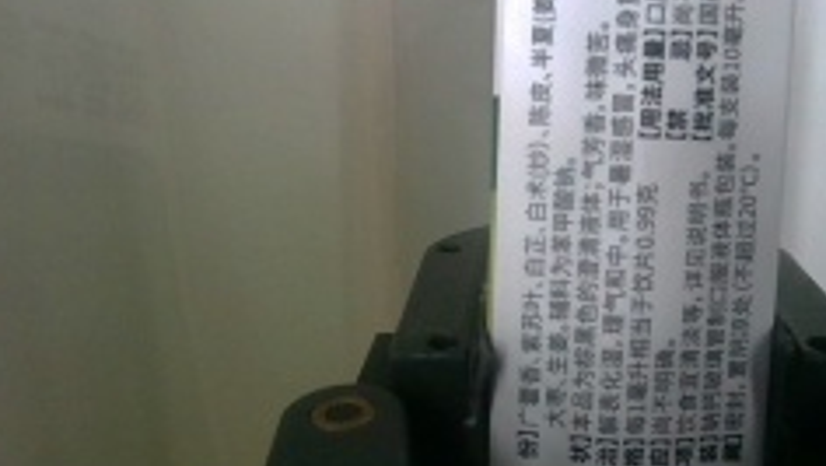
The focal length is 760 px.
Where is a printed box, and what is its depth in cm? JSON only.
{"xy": [642, 190], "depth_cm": 7.4}
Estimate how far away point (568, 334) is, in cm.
7.6
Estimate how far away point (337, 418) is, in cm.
7.5
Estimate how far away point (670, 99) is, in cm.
7.3
